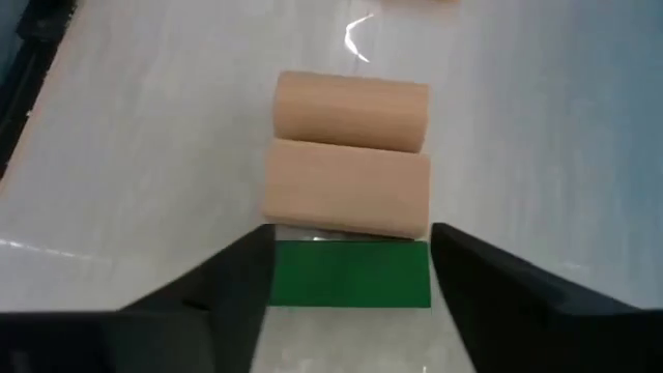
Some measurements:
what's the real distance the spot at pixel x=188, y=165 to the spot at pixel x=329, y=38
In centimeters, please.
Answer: 9.4
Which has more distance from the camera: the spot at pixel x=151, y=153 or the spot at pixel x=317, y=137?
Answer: spot at pixel x=151, y=153
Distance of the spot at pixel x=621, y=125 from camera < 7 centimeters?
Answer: No.
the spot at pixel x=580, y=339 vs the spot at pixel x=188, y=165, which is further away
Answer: spot at pixel x=188, y=165
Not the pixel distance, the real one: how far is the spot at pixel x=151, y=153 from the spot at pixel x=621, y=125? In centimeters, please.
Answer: 21.9
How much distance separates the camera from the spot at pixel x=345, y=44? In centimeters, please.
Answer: 17.0
